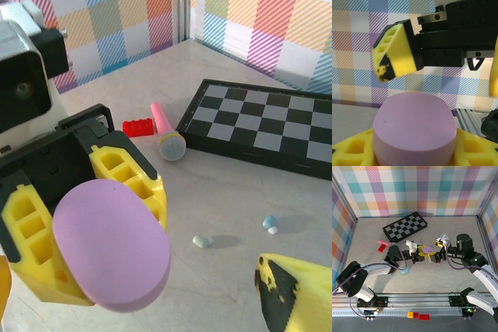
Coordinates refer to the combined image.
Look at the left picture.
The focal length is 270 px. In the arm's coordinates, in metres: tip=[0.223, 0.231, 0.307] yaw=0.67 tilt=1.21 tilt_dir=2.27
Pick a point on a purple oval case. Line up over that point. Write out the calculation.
Purple oval case: pixel (110, 246)
Spot straight below the gripper: (133, 276)
Error right in the image ≈ -0.008 m
Error up in the image ≈ 0.012 m
Image right, in the arm's axes = (cos(yaw), sin(yaw)) = (cos(0.67), sin(0.67)) = (0.784, 0.621)
Image up, in the arm's axes = (-sin(yaw), cos(yaw)) = (-0.621, 0.784)
Move = error right × image right + error up × image up = -0.008 × (0.784, 0.621) + 0.012 × (-0.621, 0.784) = (-0.014, 0.004) m
Target = tip + move = (0.223, 0.231) + (-0.014, 0.004) = (0.209, 0.235) m
Distance to move = √((-0.014)² + 0.004²) = 0.015 m
Lined up before moving (within 0.02 m)? 0.015 < 0.02, so yes
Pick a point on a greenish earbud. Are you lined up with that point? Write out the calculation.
Greenish earbud: pixel (201, 241)
Spot straight below the gripper: (133, 276)
Error right in the image ≈ 0.073 m
Error up in the image ≈ 0.152 m
Image right, in the arm's axes = (cos(yaw), sin(yaw)) = (cos(0.67), sin(0.67)) = (0.784, 0.621)
Image up, in the arm's axes = (-sin(yaw), cos(yaw)) = (-0.621, 0.784)
Move = error right × image right + error up × image up = 0.073 × (0.784, 0.621) + 0.152 × (-0.621, 0.784) = (-0.037, 0.165) m
Target = tip + move = (0.223, 0.231) + (-0.037, 0.165) = (0.186, 0.396) m
Distance to move = √((-0.037)² + 0.165²) = 0.169 m
Lined up (within 0.02 m)? 0.169 ≥ 0.02, so no
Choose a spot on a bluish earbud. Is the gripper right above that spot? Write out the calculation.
Bluish earbud: pixel (269, 223)
Spot straight below the gripper: (133, 276)
Error right in the image ≈ 0.175 m
Error up in the image ≈ 0.170 m
Image right, in the arm's axes = (cos(yaw), sin(yaw)) = (cos(0.67), sin(0.67)) = (0.784, 0.621)
Image up, in the arm's axes = (-sin(yaw), cos(yaw)) = (-0.621, 0.784)
Move = error right × image right + error up × image up = 0.175 × (0.784, 0.621) + 0.170 × (-0.621, 0.784) = (0.032, 0.242) m
Target = tip + move = (0.223, 0.231) + (0.032, 0.242) = (0.255, 0.473) m
Distance to move = √(0.032² + 0.242²) = 0.244 m
Lined up (within 0.02 m)? 0.244 ≥ 0.02, so no
